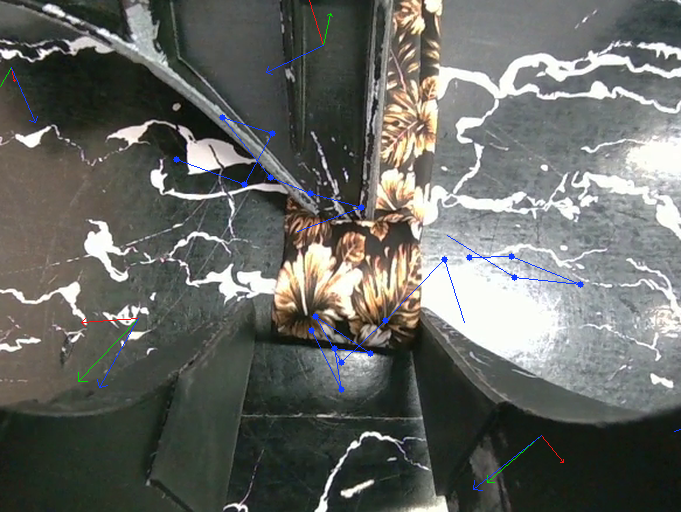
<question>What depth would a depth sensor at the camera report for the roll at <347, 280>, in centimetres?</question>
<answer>Roughly 13 cm from the viewpoint.</answer>
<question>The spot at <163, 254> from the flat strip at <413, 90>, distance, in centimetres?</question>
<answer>They're about 11 cm apart.</answer>
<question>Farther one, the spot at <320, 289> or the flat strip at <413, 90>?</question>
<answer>the flat strip at <413, 90></answer>
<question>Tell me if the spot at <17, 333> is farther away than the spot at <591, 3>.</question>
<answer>No.</answer>
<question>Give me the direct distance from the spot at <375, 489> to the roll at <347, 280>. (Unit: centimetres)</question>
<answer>The distance is about 7 cm.</answer>
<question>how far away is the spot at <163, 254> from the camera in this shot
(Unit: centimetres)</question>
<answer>16 cm.</answer>
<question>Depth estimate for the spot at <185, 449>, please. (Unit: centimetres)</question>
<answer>The spot at <185, 449> sits about 8 cm away.</answer>
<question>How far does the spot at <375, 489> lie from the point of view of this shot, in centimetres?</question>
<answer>About 15 cm from the camera.</answer>
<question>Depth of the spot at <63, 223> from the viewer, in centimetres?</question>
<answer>About 15 cm.</answer>
